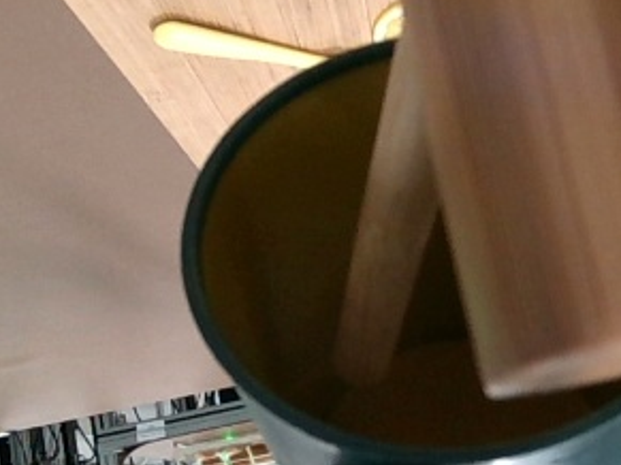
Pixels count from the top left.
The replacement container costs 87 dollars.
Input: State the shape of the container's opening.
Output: The opening is round.
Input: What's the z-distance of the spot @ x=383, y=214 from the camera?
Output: The z-distance from the camera to the spot @ x=383, y=214 is 14.2 centimetres.
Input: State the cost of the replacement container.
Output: 87 dollars
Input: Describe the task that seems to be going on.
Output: A gripper seems to be reaching into or handling a dark-rimmed container.
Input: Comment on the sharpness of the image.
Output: The image is somewhat soft and blurry, especially on the close-up wood-toned parts.
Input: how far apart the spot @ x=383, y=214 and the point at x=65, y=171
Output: Measured in 3D, the distance from the spot @ x=383, y=214 to the point at x=65, y=171 is 57.3 centimetres.
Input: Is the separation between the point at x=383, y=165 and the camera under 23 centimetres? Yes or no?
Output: yes
